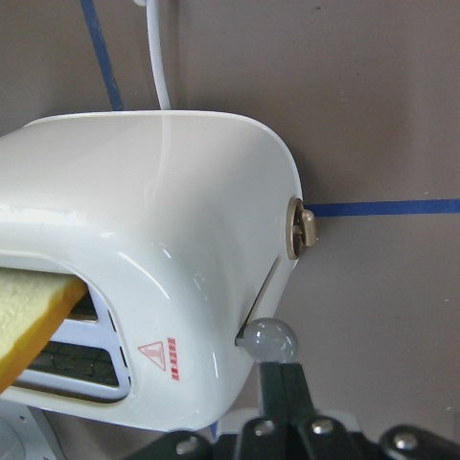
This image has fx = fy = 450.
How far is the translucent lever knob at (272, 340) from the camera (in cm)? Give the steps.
True size ≈ 2.6 cm
Edge pixels: (236, 340), (296, 340)
Size in the image = 296 − 236 = 60 px
Distance from the camera = focal length × true size ÷ size in the image = 450 × 2.6 ÷ 60 = 19.5 cm
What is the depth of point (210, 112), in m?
0.29
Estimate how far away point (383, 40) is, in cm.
25.4
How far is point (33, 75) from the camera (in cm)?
33.5
